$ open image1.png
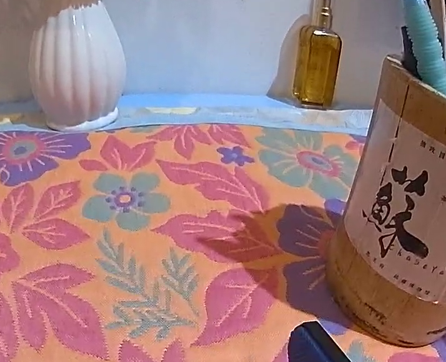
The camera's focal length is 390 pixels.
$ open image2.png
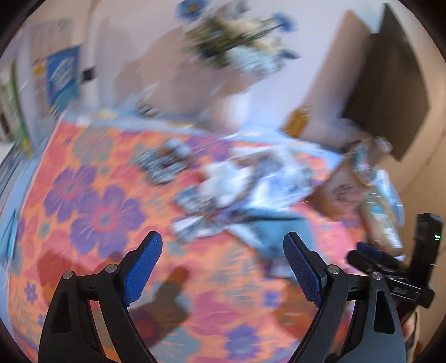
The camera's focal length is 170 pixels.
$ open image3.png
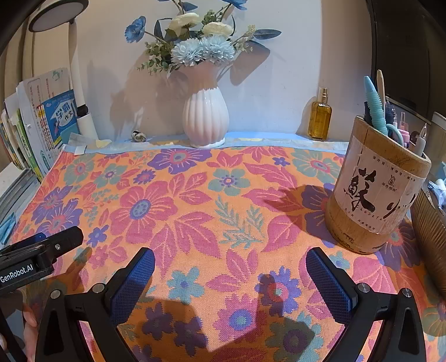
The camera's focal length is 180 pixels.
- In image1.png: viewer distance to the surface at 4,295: 17.2cm
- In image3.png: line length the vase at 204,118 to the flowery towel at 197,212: 18.3cm
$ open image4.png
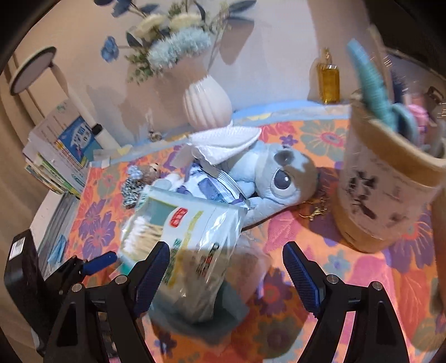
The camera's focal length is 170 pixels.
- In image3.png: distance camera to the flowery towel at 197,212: 20.9cm
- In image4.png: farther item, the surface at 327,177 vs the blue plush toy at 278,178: the surface at 327,177
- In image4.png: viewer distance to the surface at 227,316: 10.0cm
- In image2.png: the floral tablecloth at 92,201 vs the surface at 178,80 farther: the surface at 178,80
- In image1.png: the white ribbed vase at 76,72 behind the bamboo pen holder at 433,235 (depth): 15.6cm
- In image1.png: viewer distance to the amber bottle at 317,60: 43.6cm
